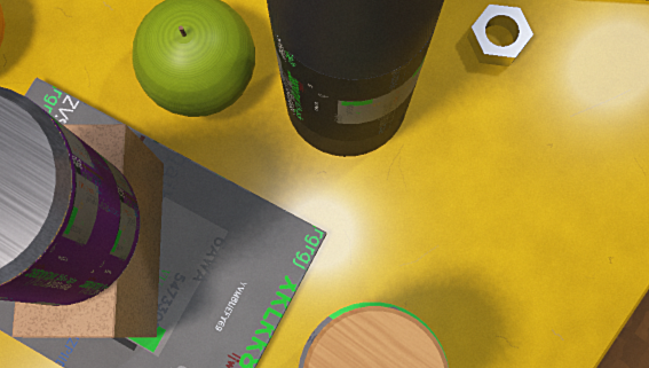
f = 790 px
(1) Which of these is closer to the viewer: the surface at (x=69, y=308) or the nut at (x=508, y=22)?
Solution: The surface at (x=69, y=308)
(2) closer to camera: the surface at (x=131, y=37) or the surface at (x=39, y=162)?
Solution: The surface at (x=39, y=162)
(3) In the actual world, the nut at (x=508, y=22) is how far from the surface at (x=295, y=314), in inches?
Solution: 8.7 inches
